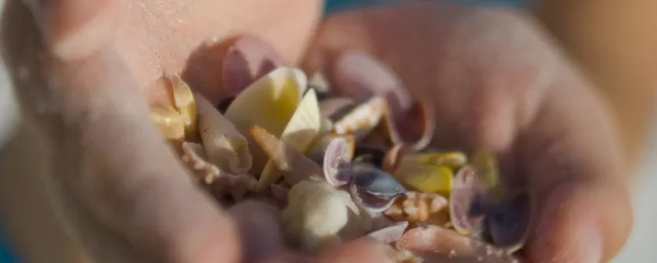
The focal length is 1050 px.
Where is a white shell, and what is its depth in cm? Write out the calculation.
Position in the image: (296, 134)
Edges: (261, 188), (316, 96)
Apparent size = √((316 − 261)² + (188 − 96)²) = 107 px
True size ≈ 2.5 cm
Depth = focal length × true size / apparent size = 1050 × 2.5 / 107 = 24.5 cm
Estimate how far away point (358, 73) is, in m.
0.278
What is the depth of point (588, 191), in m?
0.227
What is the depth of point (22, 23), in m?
0.197
